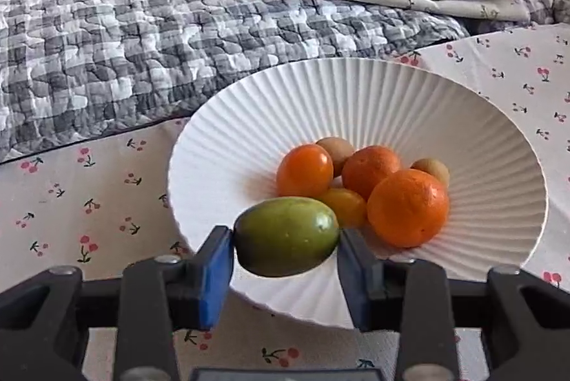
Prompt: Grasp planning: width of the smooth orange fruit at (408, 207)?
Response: 4.2 cm

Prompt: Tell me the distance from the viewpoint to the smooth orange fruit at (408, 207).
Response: 23.2 cm

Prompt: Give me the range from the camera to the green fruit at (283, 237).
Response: 13.8 cm

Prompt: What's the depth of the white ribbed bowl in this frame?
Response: 28.4 cm

